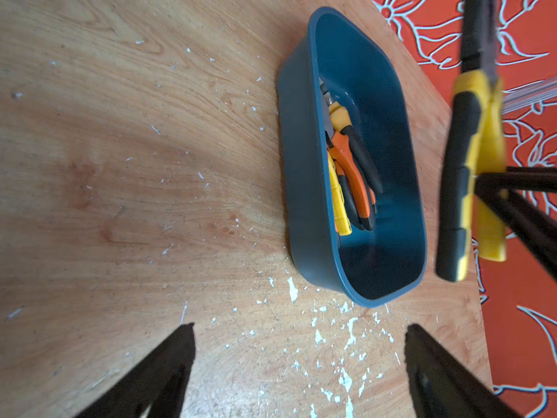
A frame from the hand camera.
[request] How far are the spot at pixel <417, 302> and the spot at pixel <490, 218> from each other? Use centimetres.
[reply] 25.4
[request] distance camera the storage box at <298, 181>
Use centimetres.
[reply] 19.9
[request] Of the spot at pixel <23, 61> and the spot at pixel <417, 302>, which has the smaller depth?
[reply] spot at pixel <23, 61>
[request] The spot at pixel <236, 377> is how far from the camera? Use centimetres.
[reply] 17.2
